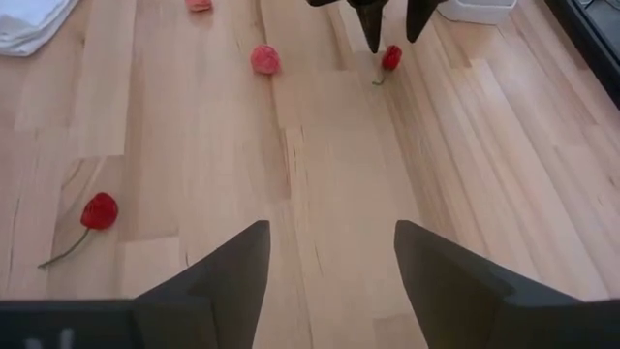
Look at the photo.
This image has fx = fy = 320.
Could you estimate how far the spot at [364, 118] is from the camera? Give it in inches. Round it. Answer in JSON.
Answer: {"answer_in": 12}
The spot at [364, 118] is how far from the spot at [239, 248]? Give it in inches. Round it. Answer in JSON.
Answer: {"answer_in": 10}
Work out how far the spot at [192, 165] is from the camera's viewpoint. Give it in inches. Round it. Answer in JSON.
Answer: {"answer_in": 11}
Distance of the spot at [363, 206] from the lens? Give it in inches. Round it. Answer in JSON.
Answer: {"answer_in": 11}
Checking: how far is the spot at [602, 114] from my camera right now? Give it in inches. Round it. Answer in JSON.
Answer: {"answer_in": 14}
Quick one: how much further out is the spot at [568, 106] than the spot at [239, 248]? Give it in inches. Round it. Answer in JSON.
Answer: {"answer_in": 11}
